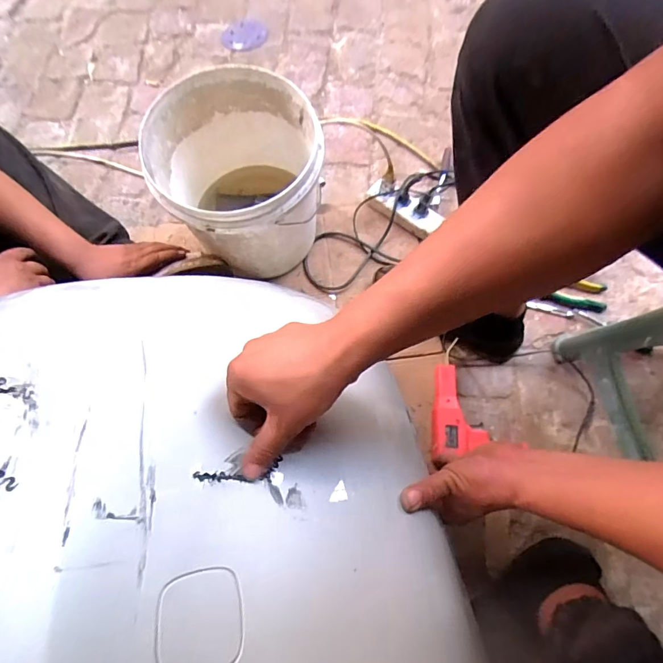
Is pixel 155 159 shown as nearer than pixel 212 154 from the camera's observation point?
Yes

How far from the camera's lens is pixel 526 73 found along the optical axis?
0.310 meters

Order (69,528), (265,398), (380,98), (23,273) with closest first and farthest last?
(69,528) → (265,398) → (23,273) → (380,98)

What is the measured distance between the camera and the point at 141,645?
0.843ft

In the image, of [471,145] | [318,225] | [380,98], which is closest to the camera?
[471,145]

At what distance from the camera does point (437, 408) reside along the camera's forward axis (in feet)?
2.222

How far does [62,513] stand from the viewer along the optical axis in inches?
10.13

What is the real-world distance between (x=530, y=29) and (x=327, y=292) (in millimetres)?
528

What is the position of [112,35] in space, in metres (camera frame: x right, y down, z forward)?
(-0.548, -0.742, 1.037)

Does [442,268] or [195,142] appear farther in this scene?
[195,142]

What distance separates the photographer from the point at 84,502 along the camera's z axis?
26.7 centimetres

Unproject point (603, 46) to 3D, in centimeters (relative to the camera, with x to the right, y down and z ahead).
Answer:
(19.4, -20.4, 29.5)

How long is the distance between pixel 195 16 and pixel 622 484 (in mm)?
1306

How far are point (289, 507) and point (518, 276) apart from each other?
0.261 m

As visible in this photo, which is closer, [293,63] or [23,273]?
[23,273]

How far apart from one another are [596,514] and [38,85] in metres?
1.337

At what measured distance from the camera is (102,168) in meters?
0.890

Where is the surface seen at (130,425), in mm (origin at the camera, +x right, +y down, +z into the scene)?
(-150, 70, 309)

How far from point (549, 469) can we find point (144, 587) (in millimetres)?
351

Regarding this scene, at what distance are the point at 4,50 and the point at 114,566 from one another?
1.329m

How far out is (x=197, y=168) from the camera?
0.758 meters

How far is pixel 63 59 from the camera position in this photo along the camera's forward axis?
1.014 m

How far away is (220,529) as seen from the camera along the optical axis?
0.321 metres
